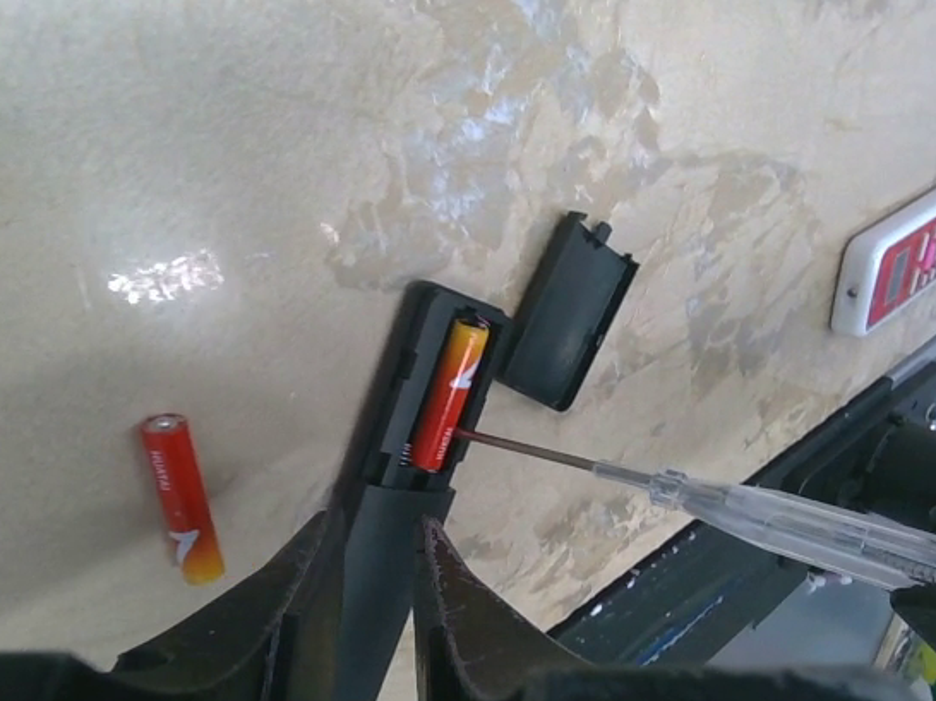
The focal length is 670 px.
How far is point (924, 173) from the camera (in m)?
0.36
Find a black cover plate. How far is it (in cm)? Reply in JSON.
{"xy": [566, 314], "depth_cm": 21.3}
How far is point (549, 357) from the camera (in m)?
0.22
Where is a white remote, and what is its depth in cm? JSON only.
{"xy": [902, 257], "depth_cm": 33.6}
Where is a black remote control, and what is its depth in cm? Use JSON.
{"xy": [378, 566], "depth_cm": 19.5}
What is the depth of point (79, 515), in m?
0.15
